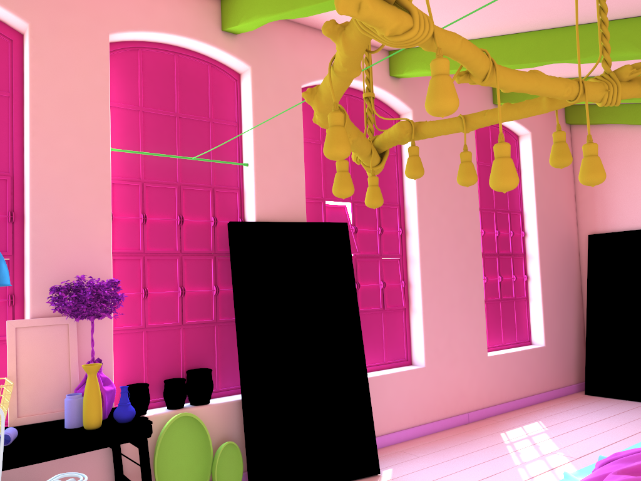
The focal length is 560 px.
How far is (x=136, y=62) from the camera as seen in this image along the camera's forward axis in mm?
4543

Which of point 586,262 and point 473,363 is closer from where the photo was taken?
point 473,363

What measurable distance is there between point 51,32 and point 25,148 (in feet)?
2.77

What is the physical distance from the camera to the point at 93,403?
11.0ft

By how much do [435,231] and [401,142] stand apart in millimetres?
3331

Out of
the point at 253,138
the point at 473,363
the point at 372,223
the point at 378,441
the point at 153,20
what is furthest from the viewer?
the point at 473,363

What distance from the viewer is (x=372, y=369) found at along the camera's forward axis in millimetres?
5793

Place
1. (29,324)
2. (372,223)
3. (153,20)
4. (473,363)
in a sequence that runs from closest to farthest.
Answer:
(29,324) → (153,20) → (372,223) → (473,363)

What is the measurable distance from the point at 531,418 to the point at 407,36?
5875mm

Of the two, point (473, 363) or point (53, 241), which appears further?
point (473, 363)

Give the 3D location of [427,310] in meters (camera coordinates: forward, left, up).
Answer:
(6.07, -1.17, -0.70)

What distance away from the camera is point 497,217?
730 cm

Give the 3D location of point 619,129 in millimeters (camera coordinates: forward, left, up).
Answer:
(7650, -4119, 1611)

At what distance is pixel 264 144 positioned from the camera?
4962mm

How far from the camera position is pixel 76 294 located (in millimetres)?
3616

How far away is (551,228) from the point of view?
7.69 meters

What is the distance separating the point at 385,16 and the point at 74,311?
296cm

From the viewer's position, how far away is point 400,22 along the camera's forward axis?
158 centimetres

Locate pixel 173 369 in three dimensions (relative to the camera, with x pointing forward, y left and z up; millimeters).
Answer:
(4526, 1202, -1002)

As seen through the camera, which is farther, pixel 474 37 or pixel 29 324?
pixel 474 37

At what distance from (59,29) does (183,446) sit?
321cm

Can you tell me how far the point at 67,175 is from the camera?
155 inches

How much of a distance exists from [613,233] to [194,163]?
5.89 meters
